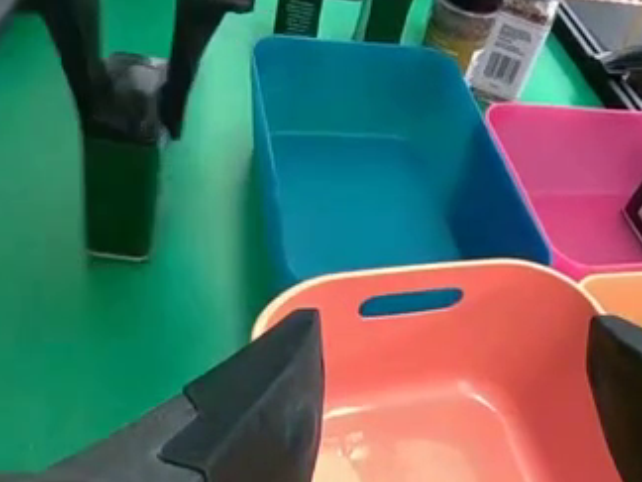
So how far away from us is the orange tray at (434, 361) in this picture?
11.8 in
How far into the scene is the point at (18, 46), counting from the camera?
17.3 in
Find the depth of the point at (355, 209).
15.4 in
Which of the point at (139, 358) or the point at (561, 48) is the shorter distance from the camera?
the point at (139, 358)
Which one is farther, camera-wise: the point at (347, 365) or the point at (193, 300)?
the point at (193, 300)
If I'm looking through this camera, how far away is the point at (207, 356)?
12.3 in
